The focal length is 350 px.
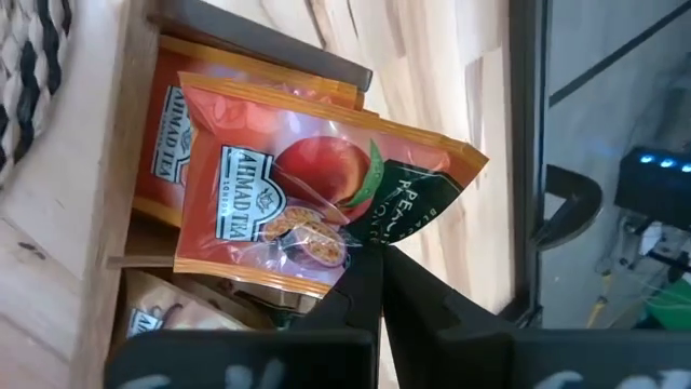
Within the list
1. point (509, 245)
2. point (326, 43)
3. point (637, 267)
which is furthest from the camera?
point (637, 267)

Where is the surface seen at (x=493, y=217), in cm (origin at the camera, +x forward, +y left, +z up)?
(32.6, -13.6, -2.0)

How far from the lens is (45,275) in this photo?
5.65 inches

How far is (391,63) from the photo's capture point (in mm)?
204

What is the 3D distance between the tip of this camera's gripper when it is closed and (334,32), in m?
0.123

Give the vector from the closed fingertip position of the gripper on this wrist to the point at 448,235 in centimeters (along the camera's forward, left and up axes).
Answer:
(18.6, -7.5, -1.4)

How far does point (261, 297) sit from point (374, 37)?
5.75 inches

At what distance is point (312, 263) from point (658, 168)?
3.335 meters

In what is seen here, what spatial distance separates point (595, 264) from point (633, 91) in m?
1.537

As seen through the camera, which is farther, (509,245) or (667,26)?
(667,26)

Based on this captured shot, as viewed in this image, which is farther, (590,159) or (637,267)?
(637,267)

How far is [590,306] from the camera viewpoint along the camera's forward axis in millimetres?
3407

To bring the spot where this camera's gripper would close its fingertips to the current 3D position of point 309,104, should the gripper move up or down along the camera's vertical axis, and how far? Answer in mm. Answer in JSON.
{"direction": "up", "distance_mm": 42}

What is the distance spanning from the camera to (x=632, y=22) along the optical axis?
6.560 ft

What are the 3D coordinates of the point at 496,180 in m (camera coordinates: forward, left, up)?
(0.306, -0.130, 0.013)

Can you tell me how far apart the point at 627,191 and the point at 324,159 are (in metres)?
3.479

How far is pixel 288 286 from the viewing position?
0.350 ft

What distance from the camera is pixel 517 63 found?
0.852 feet

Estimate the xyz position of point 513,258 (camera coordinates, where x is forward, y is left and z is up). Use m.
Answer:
(0.375, -0.178, -0.067)

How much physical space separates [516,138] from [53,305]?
0.320 metres

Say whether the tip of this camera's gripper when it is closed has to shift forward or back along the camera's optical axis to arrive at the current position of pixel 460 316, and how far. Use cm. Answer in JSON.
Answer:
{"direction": "back", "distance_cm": 4.6}

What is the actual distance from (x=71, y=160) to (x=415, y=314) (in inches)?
5.62

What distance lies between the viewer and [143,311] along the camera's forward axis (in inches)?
4.94

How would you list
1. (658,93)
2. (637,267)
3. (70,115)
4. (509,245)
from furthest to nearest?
(637,267) > (658,93) > (509,245) > (70,115)

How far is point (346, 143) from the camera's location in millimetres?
93

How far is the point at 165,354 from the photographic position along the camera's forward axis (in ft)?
0.119

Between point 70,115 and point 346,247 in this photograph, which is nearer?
point 346,247
